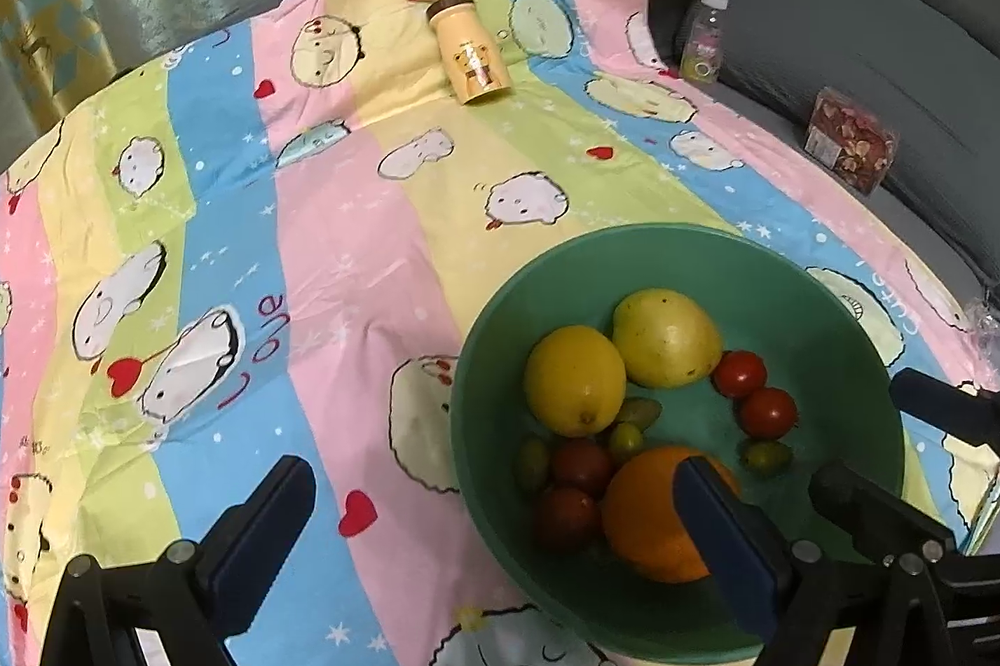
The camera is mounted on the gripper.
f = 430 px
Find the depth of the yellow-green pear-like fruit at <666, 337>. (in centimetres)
Maybe 21.1 centimetres.
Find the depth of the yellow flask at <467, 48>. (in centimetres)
Maybe 41.6 centimetres.
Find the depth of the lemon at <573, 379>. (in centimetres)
Maybe 20.1 centimetres.
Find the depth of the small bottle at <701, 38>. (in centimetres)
Maybe 49.1 centimetres.
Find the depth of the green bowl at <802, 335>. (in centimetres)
Maybe 20.0 centimetres.
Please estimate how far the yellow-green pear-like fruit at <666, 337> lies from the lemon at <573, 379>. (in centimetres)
Somewhere around 5.6 centimetres.
